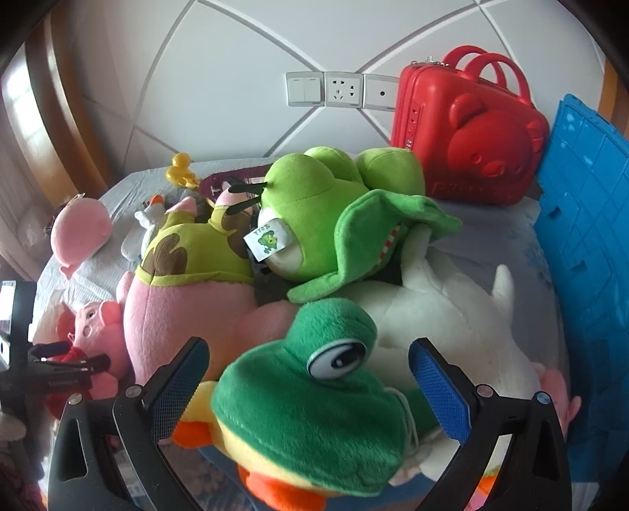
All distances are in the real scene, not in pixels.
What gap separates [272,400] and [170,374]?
0.042 meters

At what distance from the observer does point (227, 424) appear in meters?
0.089

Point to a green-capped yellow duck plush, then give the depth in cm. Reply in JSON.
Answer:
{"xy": [307, 405], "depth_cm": 8.7}

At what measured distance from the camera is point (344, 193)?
0.193 metres

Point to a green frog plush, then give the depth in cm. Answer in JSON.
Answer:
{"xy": [326, 220], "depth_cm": 18.1}

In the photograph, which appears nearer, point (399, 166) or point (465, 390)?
point (465, 390)

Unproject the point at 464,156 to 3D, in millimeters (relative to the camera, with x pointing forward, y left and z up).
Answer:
(282, -233, 170)

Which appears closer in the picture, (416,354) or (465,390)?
(465,390)

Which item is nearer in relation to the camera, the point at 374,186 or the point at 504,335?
the point at 504,335

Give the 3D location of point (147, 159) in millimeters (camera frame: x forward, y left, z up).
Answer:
(593, 523, 354)

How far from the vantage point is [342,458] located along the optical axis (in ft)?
0.249

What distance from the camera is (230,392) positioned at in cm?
9.5

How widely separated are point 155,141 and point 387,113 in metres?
0.646

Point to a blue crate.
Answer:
(586, 244)

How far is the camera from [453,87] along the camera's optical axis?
0.701 feet

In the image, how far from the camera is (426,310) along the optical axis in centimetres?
17.6

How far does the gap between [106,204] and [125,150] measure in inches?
9.60

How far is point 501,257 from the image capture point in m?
0.312

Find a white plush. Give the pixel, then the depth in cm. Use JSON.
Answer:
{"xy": [452, 315], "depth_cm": 16.5}

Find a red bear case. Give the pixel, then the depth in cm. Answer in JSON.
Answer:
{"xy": [468, 138], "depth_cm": 25.8}

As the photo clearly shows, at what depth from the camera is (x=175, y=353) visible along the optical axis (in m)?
0.172

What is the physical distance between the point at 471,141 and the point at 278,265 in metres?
0.326
